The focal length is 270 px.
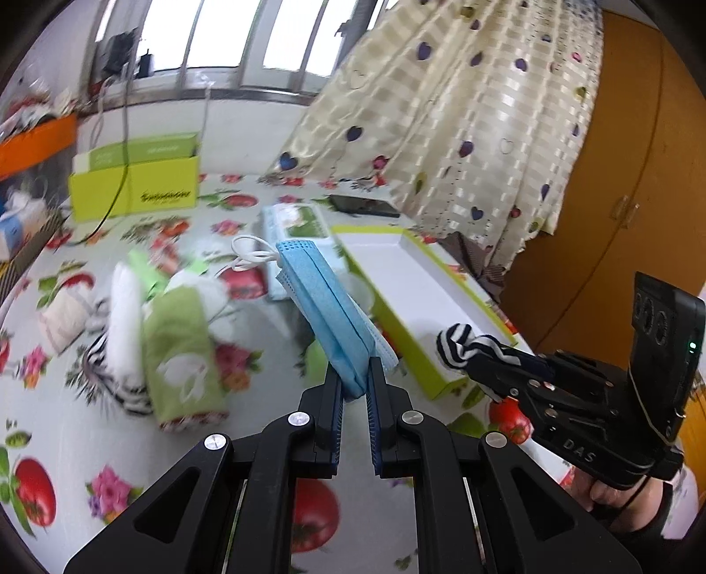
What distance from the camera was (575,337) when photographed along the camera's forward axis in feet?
2.463

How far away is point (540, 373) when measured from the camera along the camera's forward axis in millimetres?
149

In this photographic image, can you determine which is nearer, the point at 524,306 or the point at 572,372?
the point at 572,372

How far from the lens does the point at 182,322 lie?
0.597 feet

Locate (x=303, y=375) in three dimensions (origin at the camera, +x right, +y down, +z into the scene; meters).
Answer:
(-0.044, 0.073, 0.239)

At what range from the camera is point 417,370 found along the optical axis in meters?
0.265

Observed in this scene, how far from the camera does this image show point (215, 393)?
167mm

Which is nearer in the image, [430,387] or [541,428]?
[541,428]

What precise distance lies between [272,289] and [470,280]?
349mm

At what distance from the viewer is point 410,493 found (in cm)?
17.3

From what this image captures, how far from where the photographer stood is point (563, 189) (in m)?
0.728

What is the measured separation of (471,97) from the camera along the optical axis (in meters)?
0.508

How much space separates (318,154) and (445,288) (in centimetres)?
43.3

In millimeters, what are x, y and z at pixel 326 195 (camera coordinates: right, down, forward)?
(-57, -239, 610)

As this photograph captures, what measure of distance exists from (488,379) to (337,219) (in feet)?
1.422

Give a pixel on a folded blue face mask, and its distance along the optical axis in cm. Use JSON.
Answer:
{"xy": [325, 308], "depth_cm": 11.6}

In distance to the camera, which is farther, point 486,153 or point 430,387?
point 486,153

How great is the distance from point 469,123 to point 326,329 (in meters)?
0.727
